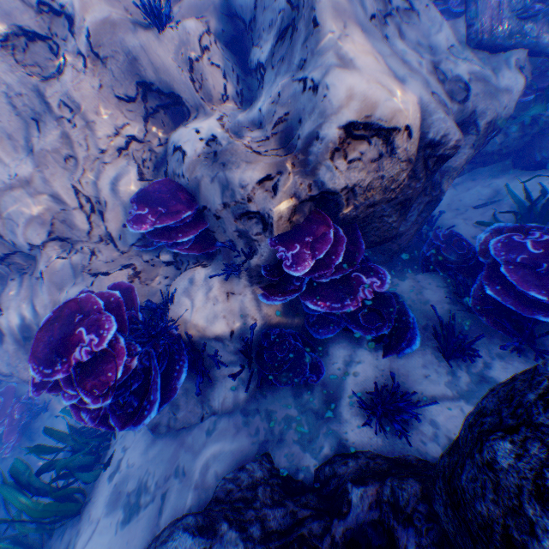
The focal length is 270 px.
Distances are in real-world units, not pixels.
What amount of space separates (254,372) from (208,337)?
72 cm

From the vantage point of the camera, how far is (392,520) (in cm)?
201

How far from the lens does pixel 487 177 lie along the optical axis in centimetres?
588

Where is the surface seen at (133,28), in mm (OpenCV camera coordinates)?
(-1793, -3123, 3488)

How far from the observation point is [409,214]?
13.3 ft

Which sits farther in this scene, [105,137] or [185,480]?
[105,137]

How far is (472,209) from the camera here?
534cm

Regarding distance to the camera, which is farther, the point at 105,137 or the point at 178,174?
the point at 105,137

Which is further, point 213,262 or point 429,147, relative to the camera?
point 213,262

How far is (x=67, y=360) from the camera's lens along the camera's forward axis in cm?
262

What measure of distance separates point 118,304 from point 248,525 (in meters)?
2.54

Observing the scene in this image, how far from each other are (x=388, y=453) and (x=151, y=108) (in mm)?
5329

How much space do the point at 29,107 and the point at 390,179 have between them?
473 centimetres

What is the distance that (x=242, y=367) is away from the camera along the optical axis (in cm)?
336

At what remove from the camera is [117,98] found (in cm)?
384

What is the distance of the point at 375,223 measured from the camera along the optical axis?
11.6 feet

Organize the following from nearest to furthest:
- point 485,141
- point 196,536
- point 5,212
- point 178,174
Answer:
point 196,536 < point 178,174 < point 5,212 < point 485,141

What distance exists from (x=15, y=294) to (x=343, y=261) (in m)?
5.23

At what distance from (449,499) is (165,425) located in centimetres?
332

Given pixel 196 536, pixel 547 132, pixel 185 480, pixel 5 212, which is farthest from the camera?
pixel 547 132

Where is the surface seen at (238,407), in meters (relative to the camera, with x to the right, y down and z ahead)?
(-0.44, 1.63, 3.36)

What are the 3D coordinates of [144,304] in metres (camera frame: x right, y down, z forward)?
(-1.87, 0.43, 3.95)

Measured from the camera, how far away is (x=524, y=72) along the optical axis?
14.8ft
